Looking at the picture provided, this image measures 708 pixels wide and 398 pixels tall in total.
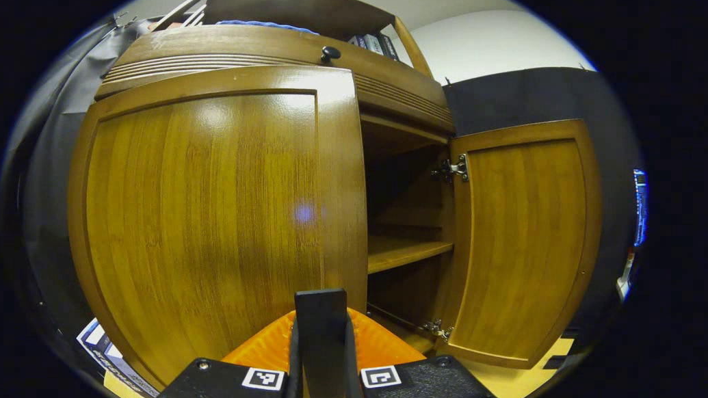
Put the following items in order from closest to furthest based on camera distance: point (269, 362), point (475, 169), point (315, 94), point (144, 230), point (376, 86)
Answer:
point (269, 362) < point (144, 230) < point (315, 94) < point (376, 86) < point (475, 169)

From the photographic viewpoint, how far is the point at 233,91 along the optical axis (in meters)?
0.140

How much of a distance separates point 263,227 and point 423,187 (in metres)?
0.379

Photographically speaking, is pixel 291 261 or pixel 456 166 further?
pixel 456 166

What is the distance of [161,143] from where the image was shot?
0.108 m

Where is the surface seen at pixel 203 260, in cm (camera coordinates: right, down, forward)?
(-10.0, 4.6, 11.6)

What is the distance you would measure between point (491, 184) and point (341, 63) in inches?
12.14

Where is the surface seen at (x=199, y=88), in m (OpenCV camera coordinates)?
(-0.121, -0.109, 0.126)

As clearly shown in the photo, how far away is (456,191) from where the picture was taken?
14.70 inches

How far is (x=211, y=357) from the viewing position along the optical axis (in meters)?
0.095

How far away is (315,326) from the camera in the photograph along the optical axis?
0.108 m

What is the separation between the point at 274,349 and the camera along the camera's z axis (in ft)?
0.254

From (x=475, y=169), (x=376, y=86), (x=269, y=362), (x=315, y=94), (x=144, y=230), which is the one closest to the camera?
(x=269, y=362)

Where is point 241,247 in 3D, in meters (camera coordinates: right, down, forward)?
(-0.075, 0.037, 0.129)

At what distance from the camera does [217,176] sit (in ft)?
0.417

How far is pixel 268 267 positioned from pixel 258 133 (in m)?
0.110

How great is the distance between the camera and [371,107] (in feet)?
0.869

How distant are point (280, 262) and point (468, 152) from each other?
363mm

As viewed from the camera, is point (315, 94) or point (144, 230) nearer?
point (144, 230)

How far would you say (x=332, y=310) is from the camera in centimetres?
11.4

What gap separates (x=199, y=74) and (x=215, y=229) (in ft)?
0.512

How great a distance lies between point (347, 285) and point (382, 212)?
42.7 centimetres
